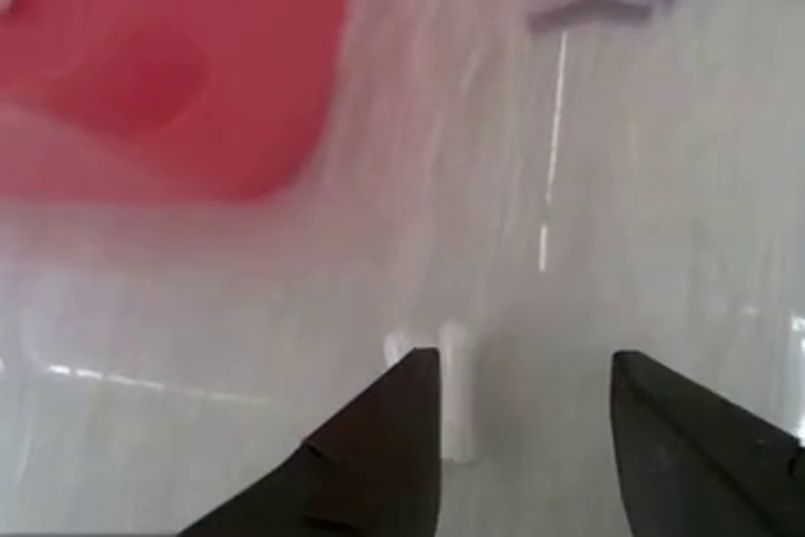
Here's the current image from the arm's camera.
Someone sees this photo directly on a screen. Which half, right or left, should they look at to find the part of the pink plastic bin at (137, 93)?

left

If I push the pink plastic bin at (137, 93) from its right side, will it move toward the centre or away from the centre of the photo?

away from the centre

